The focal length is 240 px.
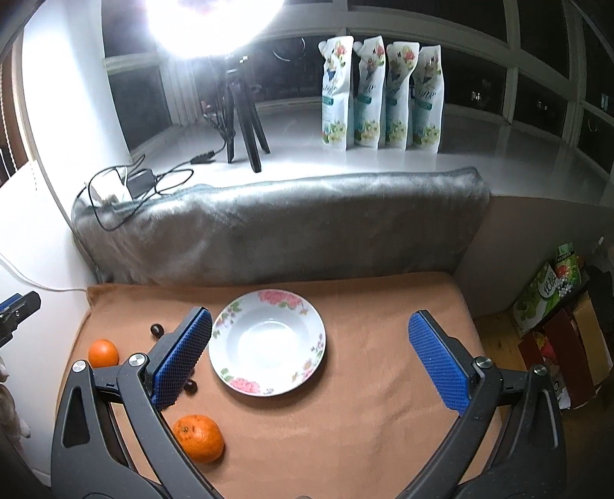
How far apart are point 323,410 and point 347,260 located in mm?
237

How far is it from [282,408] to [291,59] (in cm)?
116.5

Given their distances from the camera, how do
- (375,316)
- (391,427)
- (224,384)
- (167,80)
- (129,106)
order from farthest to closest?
(167,80), (129,106), (375,316), (224,384), (391,427)

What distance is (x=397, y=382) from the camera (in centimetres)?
28.4

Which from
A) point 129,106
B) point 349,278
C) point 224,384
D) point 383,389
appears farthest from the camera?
point 129,106

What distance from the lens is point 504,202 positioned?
293mm

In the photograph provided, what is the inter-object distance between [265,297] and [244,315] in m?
0.047

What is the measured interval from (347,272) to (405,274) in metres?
0.112

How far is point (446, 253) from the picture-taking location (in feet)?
1.218

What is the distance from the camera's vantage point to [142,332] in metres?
0.372

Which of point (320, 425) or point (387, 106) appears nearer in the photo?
point (320, 425)

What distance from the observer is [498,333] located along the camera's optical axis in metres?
0.526

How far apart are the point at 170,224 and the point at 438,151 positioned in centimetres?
52.3

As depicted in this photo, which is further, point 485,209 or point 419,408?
point 485,209

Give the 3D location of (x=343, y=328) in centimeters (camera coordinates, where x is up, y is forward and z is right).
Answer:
(-12.5, 35.9, 5.7)

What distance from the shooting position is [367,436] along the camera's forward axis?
0.233 meters

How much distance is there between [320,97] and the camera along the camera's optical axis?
0.876 meters

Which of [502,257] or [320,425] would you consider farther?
[502,257]

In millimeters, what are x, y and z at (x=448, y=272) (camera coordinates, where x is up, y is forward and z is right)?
(-48, 407, 276)

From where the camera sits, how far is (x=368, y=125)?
40.3 cm

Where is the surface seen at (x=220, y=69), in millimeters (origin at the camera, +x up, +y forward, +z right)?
(301, 295, -147)

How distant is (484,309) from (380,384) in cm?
47.7

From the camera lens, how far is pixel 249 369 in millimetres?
319
